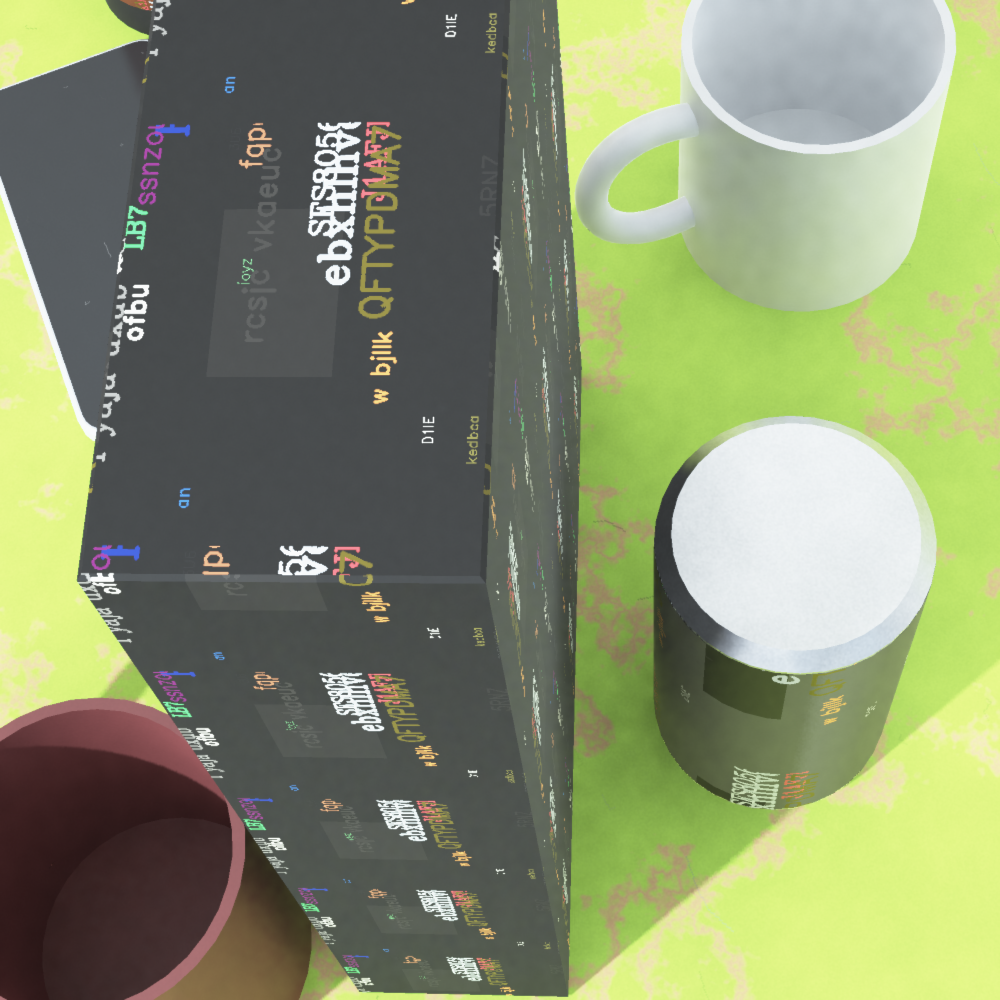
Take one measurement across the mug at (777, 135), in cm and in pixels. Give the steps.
Actual size ≈ 8.4 cm
Edge pixels: (657, 109), (929, 170)
Size in the image = √((929 − 657)² + (170 − 109)²) = 279 px
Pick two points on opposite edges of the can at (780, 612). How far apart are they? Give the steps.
Actual size ≈ 6.5 cm
Edge pixels: (654, 612), (921, 613)
Size in the image = √((921 − 654)² + (613 − 612)²) = 267 px
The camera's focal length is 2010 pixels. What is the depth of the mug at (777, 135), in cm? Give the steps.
Depth = focal length × actual size / size in the image = 2010 × 8.4 / 279 = 60.5 cm
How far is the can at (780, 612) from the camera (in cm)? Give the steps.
Depth = focal length × actual size / size in the image = 2010 × 6.5 / 267 = 48.9 cm
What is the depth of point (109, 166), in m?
0.66
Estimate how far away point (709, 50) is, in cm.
60.8
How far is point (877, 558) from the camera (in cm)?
46.6
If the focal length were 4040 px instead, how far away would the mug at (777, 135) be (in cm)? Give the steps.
Depth = focal length × actual size / size in the image = 4040 × 8.4 / 279 = 121.6 cm
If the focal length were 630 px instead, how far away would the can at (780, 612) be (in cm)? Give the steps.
Depth = focal length × actual size / size in the image = 630 × 6.5 / 267 = 15.3 cm
